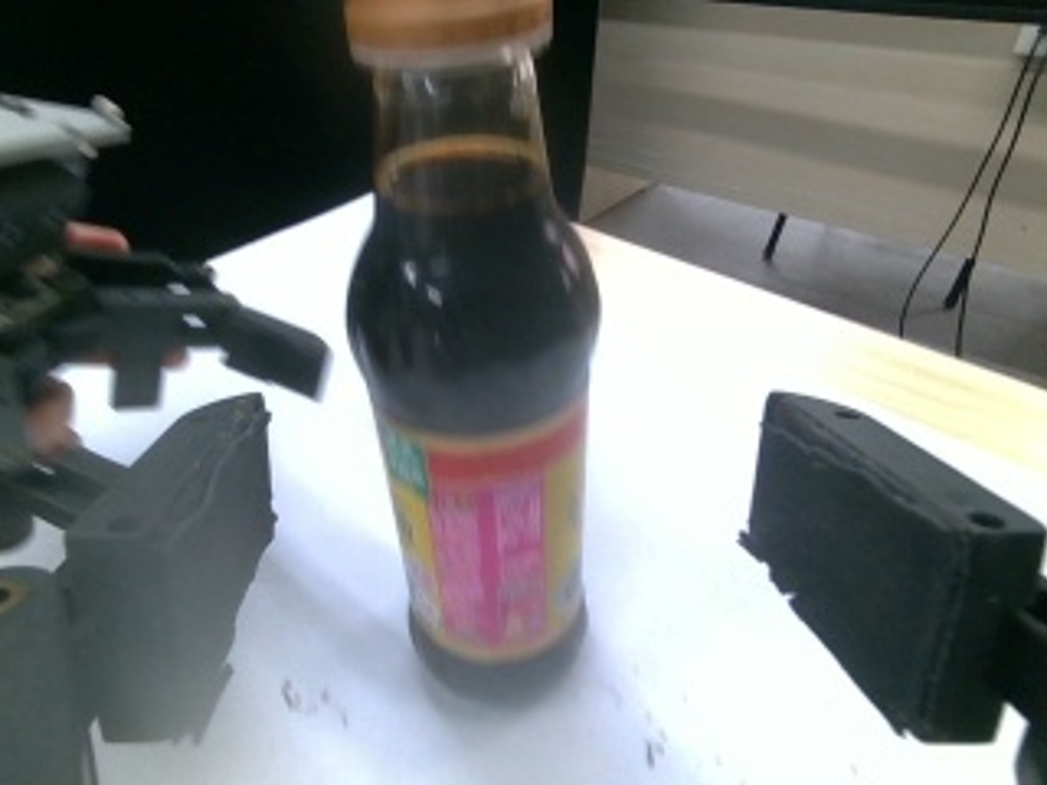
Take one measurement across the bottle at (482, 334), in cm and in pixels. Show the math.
Actual size ≈ 6.0 cm
Edges: (348, 336), (597, 333)
Size in the image = √((597 − 348)² + (336 − 333)²) = 249 px
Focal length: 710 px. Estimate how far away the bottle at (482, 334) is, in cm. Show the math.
Distance = focal length × actual size / size in the image = 710 × 6.0 / 249 = 17.1 cm
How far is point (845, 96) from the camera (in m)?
1.273
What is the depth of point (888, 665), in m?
0.076
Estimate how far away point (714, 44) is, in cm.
138.5
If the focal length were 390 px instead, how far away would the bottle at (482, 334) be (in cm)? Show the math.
Distance = focal length × actual size / size in the image = 390 × 6.0 / 249 = 9.4 cm
